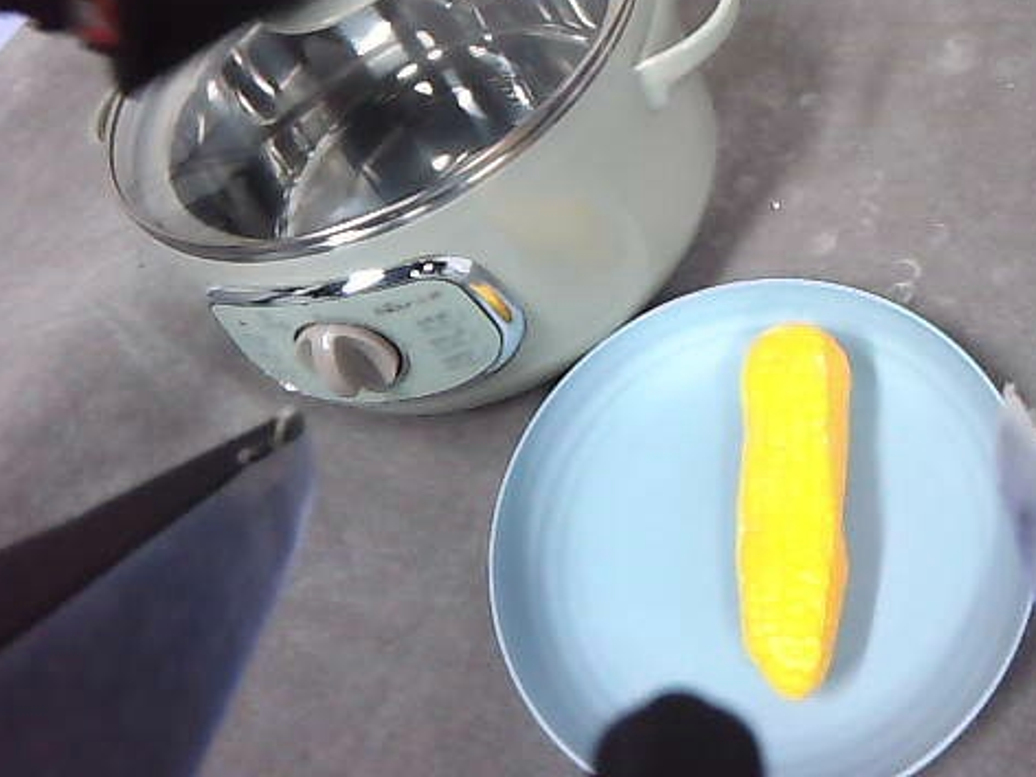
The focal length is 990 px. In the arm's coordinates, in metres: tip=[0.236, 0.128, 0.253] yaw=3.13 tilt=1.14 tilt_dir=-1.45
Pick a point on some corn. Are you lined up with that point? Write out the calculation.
Corn: at (793, 567)
Going straight down, the gripper lands: below the picture
Offset right in the picture ≈ -0.009 m
Offset up in the picture ≈ 0.074 m
Picture right, in the arm's axes = (cos(yaw), sin(yaw)) = (cos(3.13), sin(3.13)) = (-1.000, 0.012)
Picture up, in the arm's axes = (-sin(yaw), cos(yaw)) = (-0.012, -1.000)
Move = offset right × picture right + offset up × picture up = -0.009 × (-1.000, 0.012) + 0.074 × (-0.012, -1.000) = (0.008, -0.074) m
Goal = tip + move = (0.236, 0.128) + (0.008, -0.074) = (0.244, 0.054) m
Length of the move = √(0.008² + (-0.074)²) = 0.074 m
Lined up (within 0.02 m)? 0.074 ≥ 0.02, so no
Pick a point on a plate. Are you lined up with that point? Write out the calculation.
Plate: at (613, 589)
Going straight down, the gripper lands: below the picture
Offset right in the picture ≈ -0.082 m
Offset up in the picture ≈ 0.088 m
Picture right, in the arm's axes = (cos(yaw), sin(yaw)) = (cos(3.13), sin(3.13)) = (-1.000, 0.012)
Picture up, in the arm's axes = (-sin(yaw), cos(yaw)) = (-0.012, -1.000)
Move = offset right × picture right + offset up × picture up = -0.082 × (-1.000, 0.012) + 0.088 × (-0.012, -1.000) = (0.081, -0.089) m
Goal = tip + move = (0.236, 0.128) + (0.081, -0.089) = (0.317, 0.039) m
Length of the move = √(0.081² + (-0.089)²) = 0.120 m
Lined up (within 0.02 m)? 0.120 ≥ 0.02, so no
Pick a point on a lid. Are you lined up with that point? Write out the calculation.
Lid: at (341, 117)
Going straight down, the gripper lands: below the picture
Offset right in the picture ≈ -0.212 m
Offset up in the picture ≈ 0.315 m
Picture right, in the arm's axes = (cos(yaw), sin(yaw)) = (cos(3.13), sin(3.13)) = (-1.000, 0.012)
Picture up, in the arm's axes = (-sin(yaw), cos(yaw)) = (-0.012, -1.000)
Move = offset right × picture right + offset up × picture up = -0.212 × (-1.000, 0.012) + 0.315 × (-0.012, -1.000) = (0.208, -0.318) m
Goal = tip + move = (0.236, 0.128) + (0.208, -0.318) = (0.444, -0.190) m
Length of the move = √(0.208² + (-0.318)²) = 0.380 m
Lined up (within 0.02 m)? 0.380 ≥ 0.02, so no
